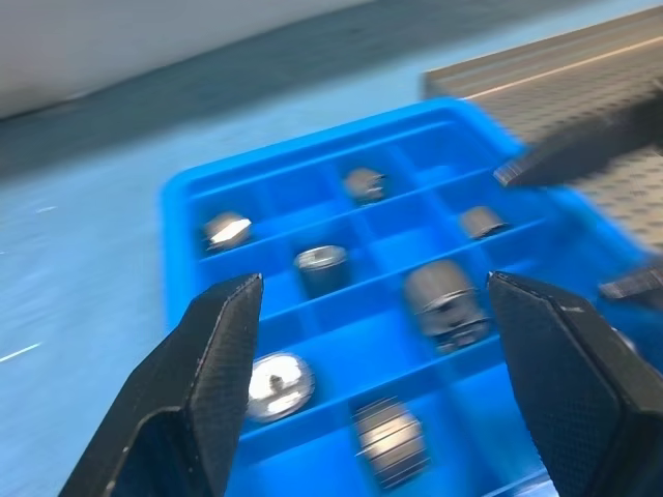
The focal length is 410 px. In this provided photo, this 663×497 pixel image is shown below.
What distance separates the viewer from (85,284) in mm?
303

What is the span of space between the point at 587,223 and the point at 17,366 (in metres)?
0.356

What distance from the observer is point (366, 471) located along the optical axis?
0.567 feet

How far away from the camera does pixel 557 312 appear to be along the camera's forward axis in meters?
0.075

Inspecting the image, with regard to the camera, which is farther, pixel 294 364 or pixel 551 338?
pixel 294 364

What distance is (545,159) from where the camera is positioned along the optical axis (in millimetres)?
150

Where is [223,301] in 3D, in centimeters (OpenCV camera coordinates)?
(-2.2, 1.0, 8.2)

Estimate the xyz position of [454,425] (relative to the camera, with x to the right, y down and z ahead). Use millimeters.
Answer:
(56, 81, 188)

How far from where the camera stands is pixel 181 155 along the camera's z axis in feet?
1.311

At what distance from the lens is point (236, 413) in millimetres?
79

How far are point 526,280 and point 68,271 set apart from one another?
0.335 m

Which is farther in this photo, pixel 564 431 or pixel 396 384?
pixel 396 384

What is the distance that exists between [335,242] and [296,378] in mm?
97

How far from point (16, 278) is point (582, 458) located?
387 mm

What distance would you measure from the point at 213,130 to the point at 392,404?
343 mm

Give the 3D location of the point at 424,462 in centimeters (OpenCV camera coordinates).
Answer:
(3.8, 8.9, 17.0)

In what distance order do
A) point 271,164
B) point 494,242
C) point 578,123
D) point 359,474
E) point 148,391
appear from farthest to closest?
point 271,164 → point 494,242 → point 359,474 → point 578,123 → point 148,391

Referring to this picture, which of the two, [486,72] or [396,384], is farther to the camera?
[486,72]

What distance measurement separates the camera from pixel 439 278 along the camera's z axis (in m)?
0.221

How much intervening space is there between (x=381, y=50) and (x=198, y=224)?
0.339 meters

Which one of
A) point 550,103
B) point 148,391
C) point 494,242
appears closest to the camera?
point 148,391

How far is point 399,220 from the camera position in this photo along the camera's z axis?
0.899 ft

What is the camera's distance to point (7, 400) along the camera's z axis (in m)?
0.246
